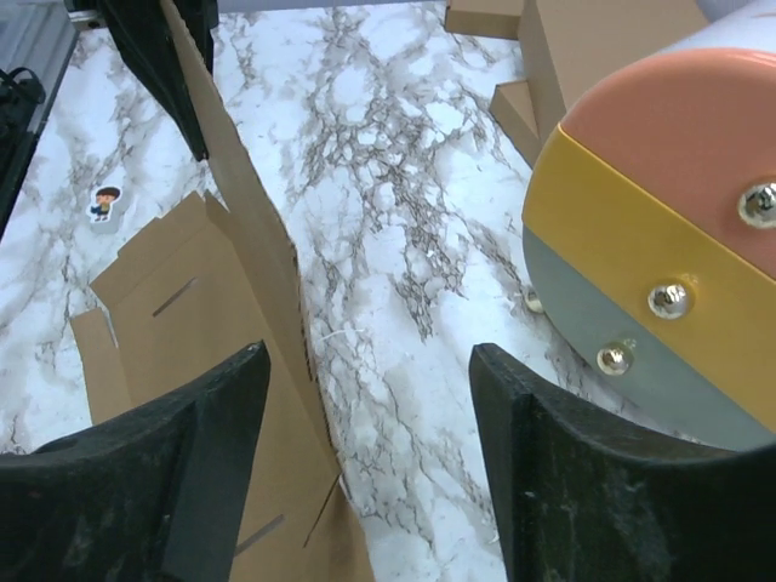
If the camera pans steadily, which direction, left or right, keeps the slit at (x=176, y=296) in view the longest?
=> Left.
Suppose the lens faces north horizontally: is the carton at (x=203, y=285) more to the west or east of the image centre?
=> West.
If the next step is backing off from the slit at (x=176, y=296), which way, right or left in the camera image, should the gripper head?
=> Right.
